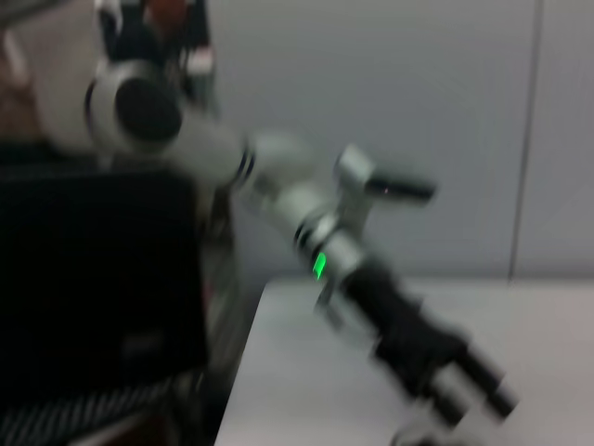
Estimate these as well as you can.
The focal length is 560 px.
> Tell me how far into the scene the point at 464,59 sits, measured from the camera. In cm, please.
72.0cm from the camera.
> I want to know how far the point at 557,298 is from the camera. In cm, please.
Estimated at 70.8cm.
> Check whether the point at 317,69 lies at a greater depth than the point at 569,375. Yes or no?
Yes
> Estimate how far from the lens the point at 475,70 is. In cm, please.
Roughly 72.4cm.
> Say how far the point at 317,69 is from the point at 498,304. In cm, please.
Close to 38.1cm.
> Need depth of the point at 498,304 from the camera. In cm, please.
70.1cm from the camera.
